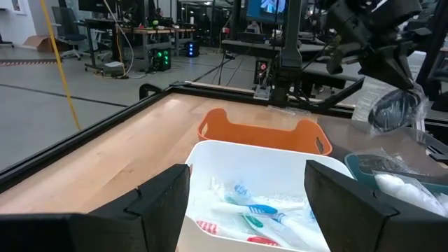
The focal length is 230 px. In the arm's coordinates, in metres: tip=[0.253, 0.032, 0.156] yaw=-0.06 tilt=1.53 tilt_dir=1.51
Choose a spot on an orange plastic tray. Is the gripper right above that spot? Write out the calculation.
Orange plastic tray: at (305, 139)
Spot straight below the gripper: below the image
Gap right in the image ~ 0.147 m
Gap up in the image ~ 0.292 m
Image right, in the arm's axes = (cos(yaw), sin(yaw)) = (cos(-0.06), sin(-0.06)) = (0.998, -0.060)
Image up, in the arm's axes = (-sin(yaw), cos(yaw)) = (0.060, 0.998)
Move = gap right * image right + gap up * image up = 0.147 * (0.998, -0.060) + 0.292 * (0.060, 0.998) = (0.164, 0.283) m
New position = tip + move = (0.253, 0.032) + (0.164, 0.283) = (0.417, 0.315) m
Distance to move = sqrt(0.164**2 + 0.283**2) = 0.327 m
Lined up (within 0.02 m)? 0.327 >= 0.02, so no
